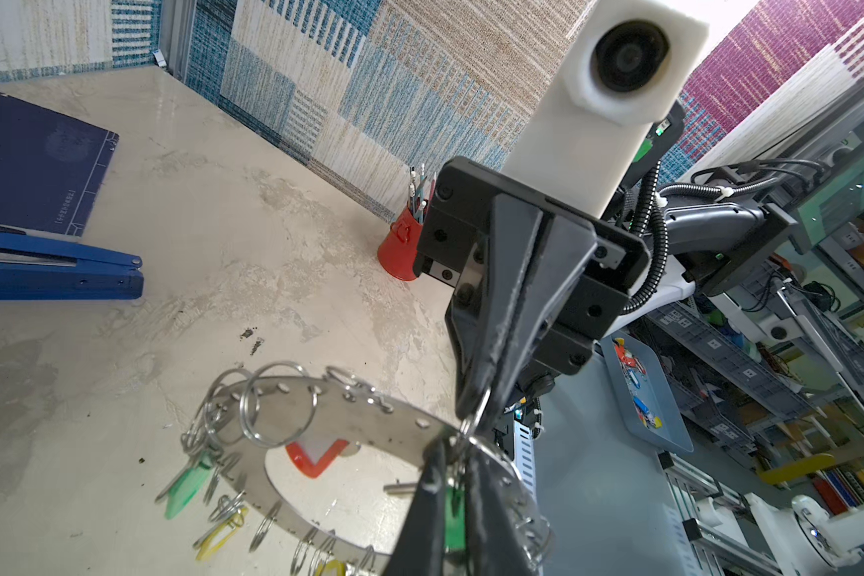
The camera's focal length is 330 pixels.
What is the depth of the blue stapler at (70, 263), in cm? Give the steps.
Real span: about 5.2 cm
Endpoints: (70, 241), (70, 299)
Apparent span = 299 - 241 = 58 px
Distance from the camera = focal length * real span / apparent span = 330 * 5.2 / 58 = 29.6 cm
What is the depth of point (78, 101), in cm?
46.0
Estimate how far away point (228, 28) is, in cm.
60.9
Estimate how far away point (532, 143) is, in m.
0.15
